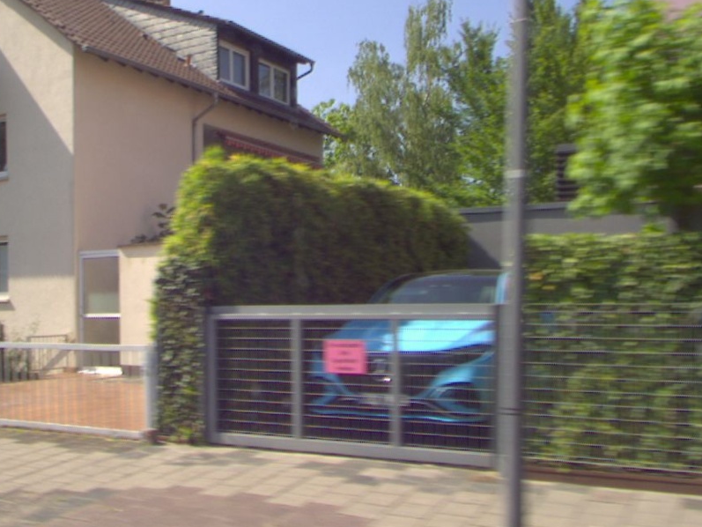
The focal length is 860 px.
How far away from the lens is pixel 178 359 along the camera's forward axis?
8.80 m

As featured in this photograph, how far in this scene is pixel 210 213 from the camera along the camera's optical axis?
29.0ft

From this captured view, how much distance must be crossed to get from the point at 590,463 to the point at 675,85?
2.85 meters

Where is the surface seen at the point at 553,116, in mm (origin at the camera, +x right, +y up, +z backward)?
(4280, 3024, -19699)

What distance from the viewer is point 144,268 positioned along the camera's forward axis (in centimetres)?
1771

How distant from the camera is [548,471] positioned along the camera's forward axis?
7115mm

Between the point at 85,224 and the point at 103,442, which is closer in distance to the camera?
the point at 103,442

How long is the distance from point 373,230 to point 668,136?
544 cm

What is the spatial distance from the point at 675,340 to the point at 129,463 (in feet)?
15.5

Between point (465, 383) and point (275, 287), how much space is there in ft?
8.57

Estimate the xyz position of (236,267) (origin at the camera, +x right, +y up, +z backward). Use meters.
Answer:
(-1.21, -0.04, -8.99)

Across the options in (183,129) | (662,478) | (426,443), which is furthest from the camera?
(183,129)

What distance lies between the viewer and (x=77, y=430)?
9291 millimetres

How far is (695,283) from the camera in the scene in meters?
6.85

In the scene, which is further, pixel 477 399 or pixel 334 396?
pixel 334 396

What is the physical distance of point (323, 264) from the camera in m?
10.6

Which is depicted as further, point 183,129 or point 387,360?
point 183,129

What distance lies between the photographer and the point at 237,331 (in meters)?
8.98

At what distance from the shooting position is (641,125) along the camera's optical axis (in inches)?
277

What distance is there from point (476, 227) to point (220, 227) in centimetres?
742

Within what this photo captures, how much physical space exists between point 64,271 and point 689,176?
1473cm

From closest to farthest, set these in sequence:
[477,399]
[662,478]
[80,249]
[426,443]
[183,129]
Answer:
1. [662,478]
2. [477,399]
3. [426,443]
4. [80,249]
5. [183,129]

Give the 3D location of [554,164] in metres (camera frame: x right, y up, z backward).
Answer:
(4.49, 2.13, -20.56)
